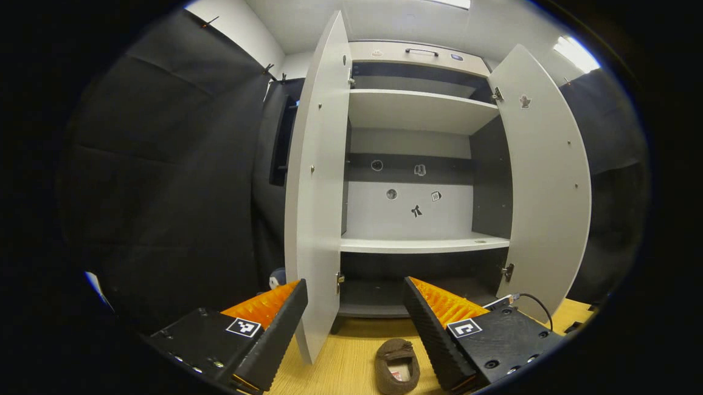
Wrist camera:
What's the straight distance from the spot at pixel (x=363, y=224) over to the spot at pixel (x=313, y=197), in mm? 537
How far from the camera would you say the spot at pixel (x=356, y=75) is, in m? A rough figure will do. 0.59
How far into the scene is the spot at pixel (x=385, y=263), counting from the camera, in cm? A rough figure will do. 66
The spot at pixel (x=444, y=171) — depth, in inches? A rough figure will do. 27
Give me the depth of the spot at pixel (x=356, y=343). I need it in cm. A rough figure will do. 38
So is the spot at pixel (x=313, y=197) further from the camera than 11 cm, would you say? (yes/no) yes
